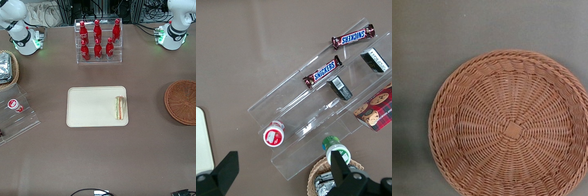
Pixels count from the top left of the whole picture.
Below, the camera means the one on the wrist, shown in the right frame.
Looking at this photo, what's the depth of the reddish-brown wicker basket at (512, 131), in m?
Roughly 0.571 meters.
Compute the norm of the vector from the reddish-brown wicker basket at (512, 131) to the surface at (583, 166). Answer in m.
Roughly 0.144 meters.
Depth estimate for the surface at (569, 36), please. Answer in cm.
Roughly 54.4 centimeters.
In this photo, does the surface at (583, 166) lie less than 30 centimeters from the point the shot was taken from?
Nope.
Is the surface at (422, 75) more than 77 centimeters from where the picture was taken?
Nope.
